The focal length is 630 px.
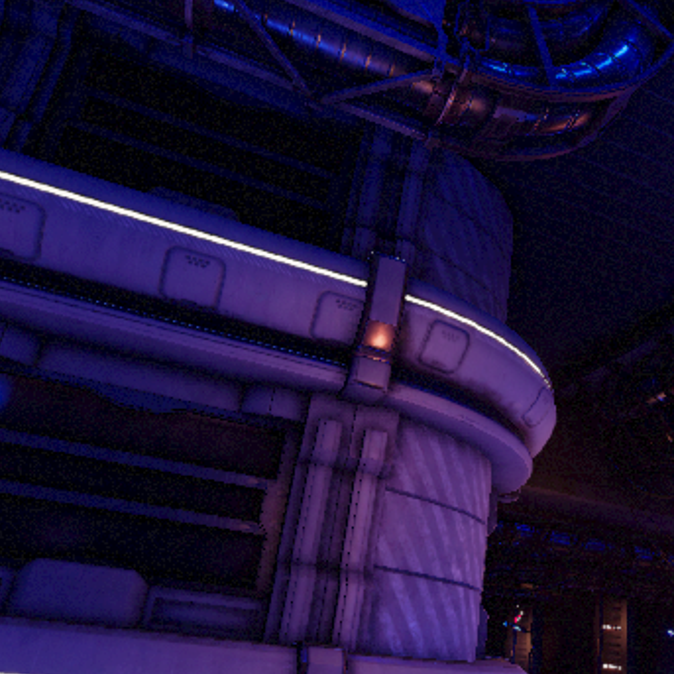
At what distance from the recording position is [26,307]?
7307 mm

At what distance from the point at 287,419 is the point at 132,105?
15.9 feet

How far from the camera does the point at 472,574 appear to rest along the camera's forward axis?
340 inches

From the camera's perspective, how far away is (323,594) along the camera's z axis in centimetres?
710

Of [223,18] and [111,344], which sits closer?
[223,18]

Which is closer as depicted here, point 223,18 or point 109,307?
point 223,18

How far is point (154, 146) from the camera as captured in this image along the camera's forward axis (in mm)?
9356

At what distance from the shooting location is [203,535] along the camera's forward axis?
7.57 m

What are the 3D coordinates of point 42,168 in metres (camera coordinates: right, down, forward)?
(-3.03, -1.72, 7.61)

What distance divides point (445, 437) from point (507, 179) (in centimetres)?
509

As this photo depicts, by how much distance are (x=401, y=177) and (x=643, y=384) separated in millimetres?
9944

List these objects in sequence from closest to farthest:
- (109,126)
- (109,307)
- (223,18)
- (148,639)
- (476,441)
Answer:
(148,639), (223,18), (109,307), (476,441), (109,126)

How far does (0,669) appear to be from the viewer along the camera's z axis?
5.64 metres

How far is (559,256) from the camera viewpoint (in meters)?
12.8

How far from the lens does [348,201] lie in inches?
372

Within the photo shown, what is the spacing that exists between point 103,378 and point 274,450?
213 centimetres

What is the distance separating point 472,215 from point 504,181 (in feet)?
4.59

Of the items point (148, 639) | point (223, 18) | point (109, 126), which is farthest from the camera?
point (109, 126)

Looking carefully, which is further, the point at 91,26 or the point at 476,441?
the point at 91,26

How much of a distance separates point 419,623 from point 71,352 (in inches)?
210

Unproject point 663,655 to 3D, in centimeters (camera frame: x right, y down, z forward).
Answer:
(1376, 1348, 2336)

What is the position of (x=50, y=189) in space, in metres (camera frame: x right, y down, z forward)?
(-2.93, -1.48, 7.50)

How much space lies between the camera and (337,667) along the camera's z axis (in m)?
6.01
